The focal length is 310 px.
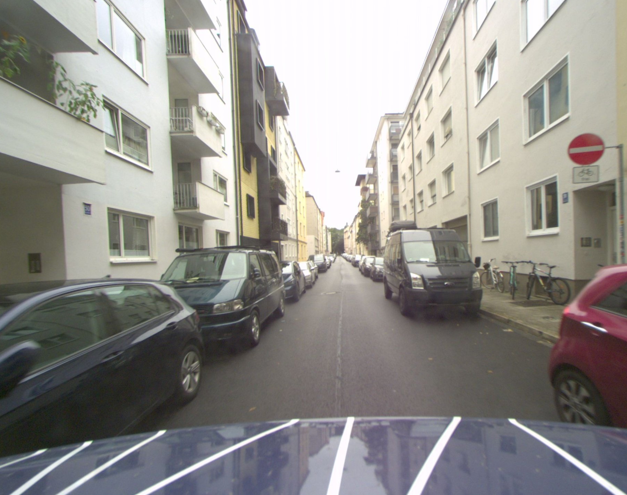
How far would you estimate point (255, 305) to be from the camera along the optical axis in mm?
6207

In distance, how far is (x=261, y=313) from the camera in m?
6.46

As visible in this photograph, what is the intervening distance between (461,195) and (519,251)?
5.60 metres

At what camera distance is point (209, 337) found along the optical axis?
196 inches

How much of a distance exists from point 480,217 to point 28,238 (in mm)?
13406

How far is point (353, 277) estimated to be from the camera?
23.2m

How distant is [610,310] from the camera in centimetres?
207

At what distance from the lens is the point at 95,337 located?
108 inches

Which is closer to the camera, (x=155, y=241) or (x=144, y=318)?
(x=144, y=318)

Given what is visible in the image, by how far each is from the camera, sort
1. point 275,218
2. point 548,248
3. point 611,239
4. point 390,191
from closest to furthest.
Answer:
point 611,239 < point 548,248 < point 275,218 < point 390,191

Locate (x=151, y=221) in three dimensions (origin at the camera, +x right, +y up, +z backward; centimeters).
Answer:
(-480, 76, -1029)

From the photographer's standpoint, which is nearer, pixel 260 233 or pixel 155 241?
pixel 155 241

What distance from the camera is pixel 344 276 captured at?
80.4 feet

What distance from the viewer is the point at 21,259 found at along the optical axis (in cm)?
710

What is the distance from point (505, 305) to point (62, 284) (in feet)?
34.9

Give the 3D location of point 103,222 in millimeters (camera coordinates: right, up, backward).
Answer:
(-4944, 577, -8283)

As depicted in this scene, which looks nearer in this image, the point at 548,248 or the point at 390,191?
the point at 548,248

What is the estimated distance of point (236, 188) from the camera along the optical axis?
59.0ft

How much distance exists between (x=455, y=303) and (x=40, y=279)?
8.70 metres

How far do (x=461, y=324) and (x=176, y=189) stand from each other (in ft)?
39.7

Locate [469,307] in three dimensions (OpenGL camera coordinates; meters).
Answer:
(3.66, -1.40, -6.87)

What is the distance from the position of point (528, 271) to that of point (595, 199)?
273 cm

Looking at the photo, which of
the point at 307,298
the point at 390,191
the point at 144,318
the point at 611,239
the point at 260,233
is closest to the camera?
the point at 144,318
